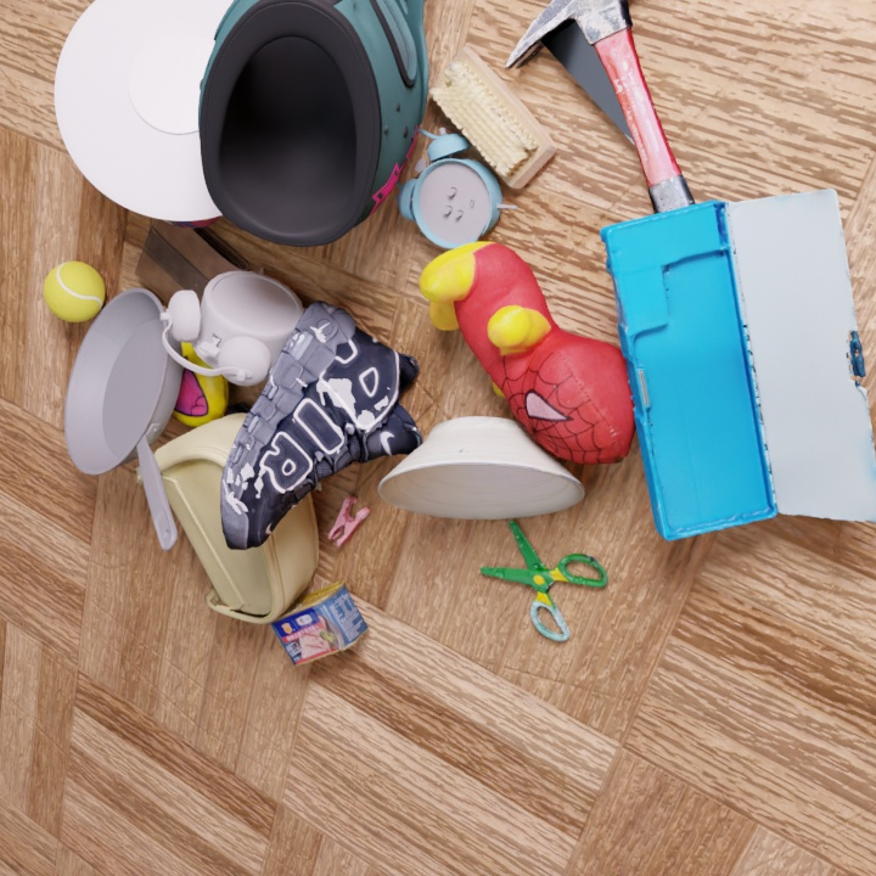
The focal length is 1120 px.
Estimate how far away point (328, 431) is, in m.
0.956
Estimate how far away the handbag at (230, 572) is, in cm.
115.5
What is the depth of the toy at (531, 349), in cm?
90.7
